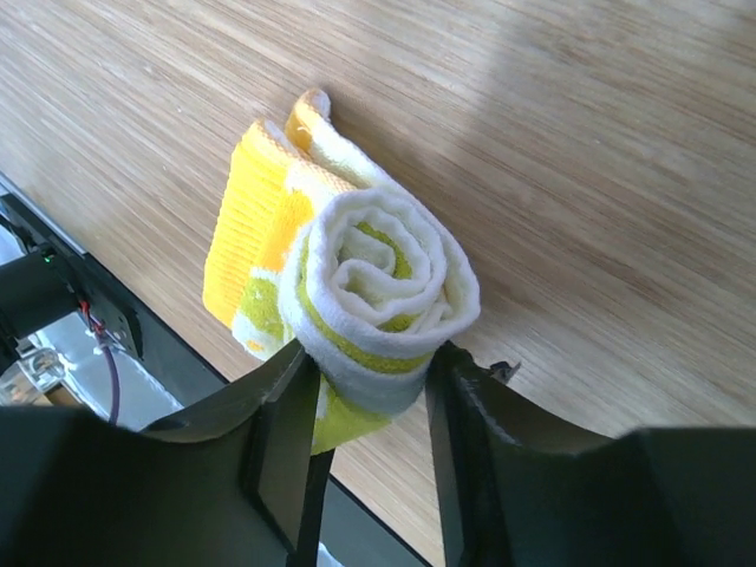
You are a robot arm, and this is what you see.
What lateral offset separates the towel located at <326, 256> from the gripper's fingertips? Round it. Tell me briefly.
About 1 cm left.

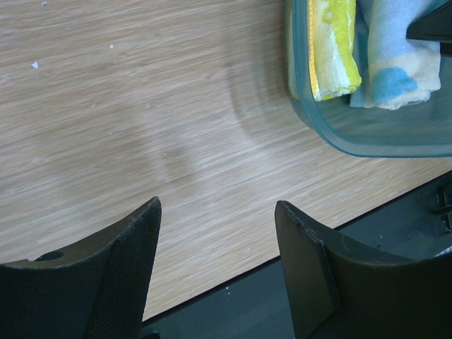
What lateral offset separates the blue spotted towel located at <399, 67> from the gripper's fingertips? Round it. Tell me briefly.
About 17 cm right.

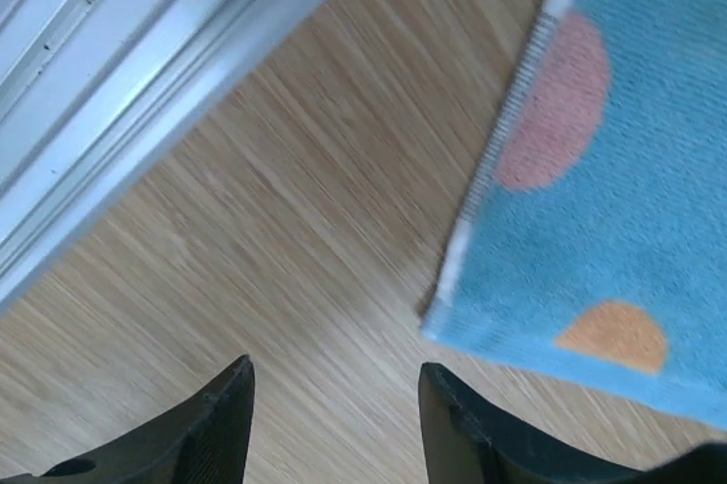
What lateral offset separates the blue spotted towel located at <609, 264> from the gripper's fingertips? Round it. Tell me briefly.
About 9 cm right.

